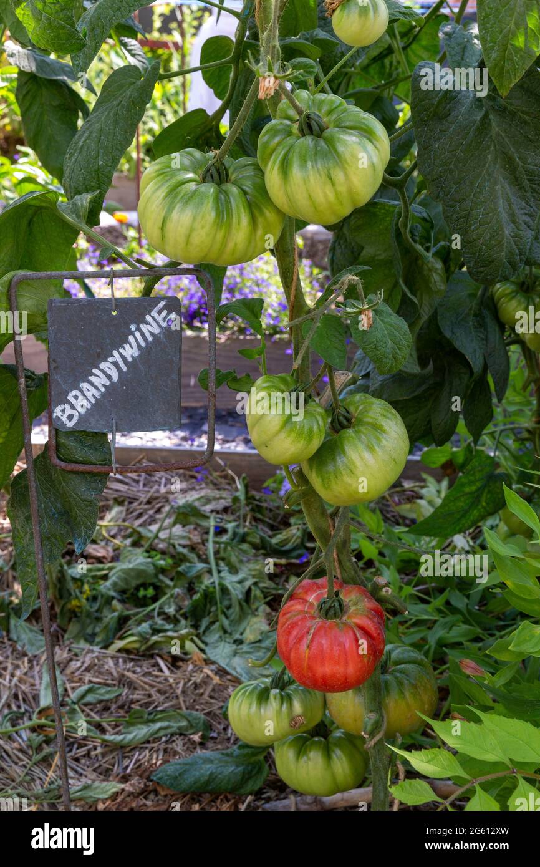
Input: Report the depth value at the ripe red tomato seen at 330,638.
Output: I'd say 97.6 cm.
Input: Report the depth value at the large tomato leaf seen at 57,506.
Output: I'd say 104.6 cm.
Input: Report the depth value at the green tomato seen at 208,210.
Output: I'd say 88.8 cm.
Input: Report the depth value at the small green leaf seen at 106,133.
Output: I'd say 97.4 cm.
Input: Report the depth value at point 453,201.
Output: I'd say 97.1 cm.
